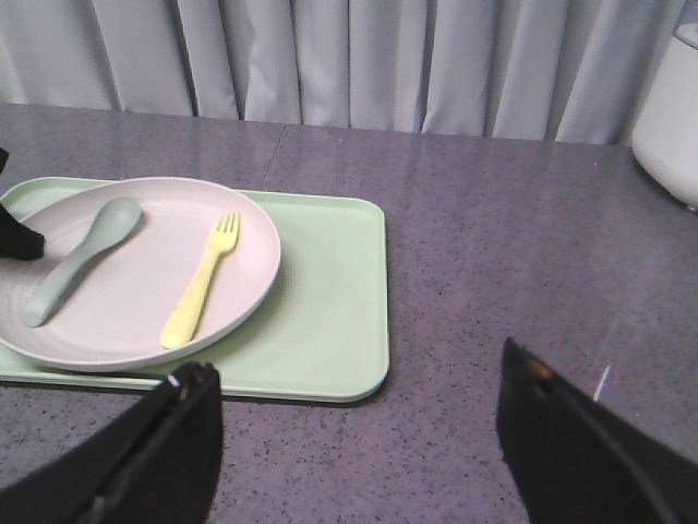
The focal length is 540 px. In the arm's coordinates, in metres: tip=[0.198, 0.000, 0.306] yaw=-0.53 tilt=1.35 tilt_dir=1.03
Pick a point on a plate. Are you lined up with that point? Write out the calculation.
Plate: pixel (105, 330)
Spot straight below the gripper: below the picture
Offset right in the picture ≈ -0.178 m
Offset up in the picture ≈ 0.223 m
Picture right, in the arm's axes = (cos(yaw), sin(yaw)) = (cos(-0.53), sin(-0.53)) = (0.863, -0.506)
Picture up, in the arm's axes = (-sin(yaw), cos(yaw)) = (0.506, 0.863)
Move = offset right × picture right + offset up × picture up = -0.178 × (0.863, -0.506) + 0.223 × (0.506, 0.863) = (-0.041, 0.283) m
Goal = tip + move = (0.198, 0.000) + (-0.041, 0.283) = (0.157, 0.283) m
Length of the move = √((-0.041)² + 0.283²) = 0.286 m
Lined up (within 0.02 m)? 0.286 ≥ 0.02, so no
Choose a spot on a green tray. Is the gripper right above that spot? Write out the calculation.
Green tray: pixel (313, 343)
Spot straight below the gripper: below the picture
Offset right in the picture ≈ -0.024 m
Offset up in the picture ≈ 0.219 m
Picture right, in the arm's axes = (cos(yaw), sin(yaw)) = (cos(-0.53), sin(-0.53)) = (0.863, -0.506)
Picture up, in the arm's axes = (-sin(yaw), cos(yaw)) = (0.506, 0.863)
Move = offset right × picture right + offset up × picture up = -0.024 × (0.863, -0.506) + 0.219 × (0.506, 0.863) = (0.090, 0.201) m
Goal = tip + move = (0.198, 0.000) + (0.090, 0.201) = (0.288, 0.201) m
Length of the move = √(0.090² + 0.201²) = 0.220 m
Lined up (within 0.02 m)? 0.220 ≥ 0.02, so no
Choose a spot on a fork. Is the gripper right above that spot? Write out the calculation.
Fork: pixel (180, 326)
Spot straight below the gripper: below the picture
Offset right in the picture ≈ -0.122 m
Offset up in the picture ≈ 0.223 m
Picture right, in the arm's axes = (cos(yaw), sin(yaw)) = (cos(-0.53), sin(-0.53)) = (0.863, -0.506)
Picture up, in the arm's axes = (-sin(yaw), cos(yaw)) = (0.506, 0.863)
Move = offset right × picture right + offset up × picture up = -0.122 × (0.863, -0.506) + 0.223 × (0.506, 0.863) = (0.008, 0.254) m
Goal = tip + move = (0.198, 0.000) + (0.008, 0.254) = (0.206, 0.254) m
Length of the move = √(0.008² + 0.254²) = 0.254 m
Lined up (within 0.02 m)? 0.254 ≥ 0.02, so no
